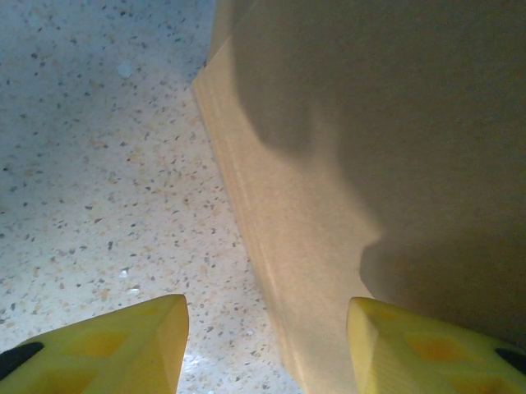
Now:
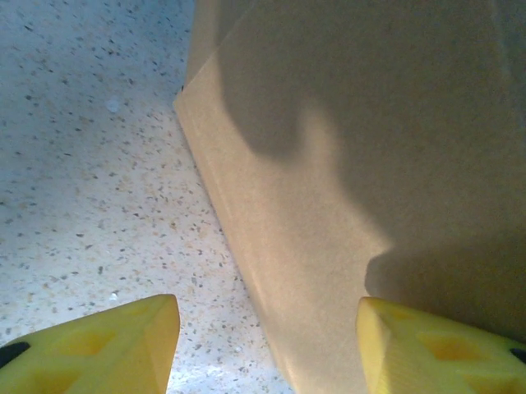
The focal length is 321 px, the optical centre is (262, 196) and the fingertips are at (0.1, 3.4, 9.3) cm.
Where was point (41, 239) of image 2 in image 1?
[48, 210]
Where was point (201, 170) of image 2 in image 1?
[216, 146]
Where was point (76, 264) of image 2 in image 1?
[85, 238]
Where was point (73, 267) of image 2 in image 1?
[82, 241]
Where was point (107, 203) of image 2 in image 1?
[117, 174]
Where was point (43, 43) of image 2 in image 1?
out of view
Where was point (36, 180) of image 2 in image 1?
[42, 146]
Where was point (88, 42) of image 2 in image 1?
[98, 0]
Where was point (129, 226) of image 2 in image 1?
[140, 201]
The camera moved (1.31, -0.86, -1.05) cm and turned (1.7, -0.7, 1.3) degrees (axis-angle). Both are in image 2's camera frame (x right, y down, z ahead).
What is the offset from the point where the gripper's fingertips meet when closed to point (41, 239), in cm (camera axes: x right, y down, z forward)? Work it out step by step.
Match in image 1: (48, 210)
Lens distortion: small
Corrected for the turn = (48, 210) rotated by (-1.7, 0.7, -1.3) degrees = (54, 224)
Parallax in y = 224 - 239 = -15 px
Pixels from centre = 224 - 196 = 28 px
Depth = (focal length × move down - pixels from centre × move ahead) / parallax = (321 × (-0.86) - 28 × (-1.05)) / (-15) = (-276.06 - (-29.4)) / (-15) = -246.66 / (-15) = 16.4 cm
Right of the camera = (x - centre x) × depth / focal length = (41 - 262) × 16.4 / 321 = -11.3 cm
Down from the camera = (y - centre y) × depth / focal length = (239 - 196) × 16.4 / 321 = 2.2 cm
Offset = (right, down, depth) - fingertips = (-11.3, 2.2, 16.4) - (0.1, 3.4, 9.3) = (-11.4, -1.2, 7.1) cm
Between the fingers? no
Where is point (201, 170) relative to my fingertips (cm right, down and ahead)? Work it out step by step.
Match in image 1: (216, 146)
Lens distortion: small
Corrected for the turn = (216, 146) rotated by (-1.7, 0.7, -1.3) degrees = (219, 157)
Parallax in x = 219 - 201 = 18 px
Pixels from centre = 219 - 262 = -43 px
Depth = (focal length × move right - pixels from centre × move ahead) / parallax = (321 × 1.31 - (-43) × (-1.05)) / 18 = (420.51 - 45.15) / 18 = 375.36 / 18 = 20.9 cm
Right of the camera = (x - centre x) × depth / focal length = (201 - 262) × 20.9 / 321 = -4.0 cm
Down from the camera = (y - centre y) × depth / focal length = (170 - 196) × 20.9 / 321 = -1.7 cm
Offset = (right, down, depth) - fingertips = (-4.0, -1.7, 20.9) - (0.1, 3.4, 9.3) = (-4.1, -5.1, 11.6) cm
Between the fingers? no
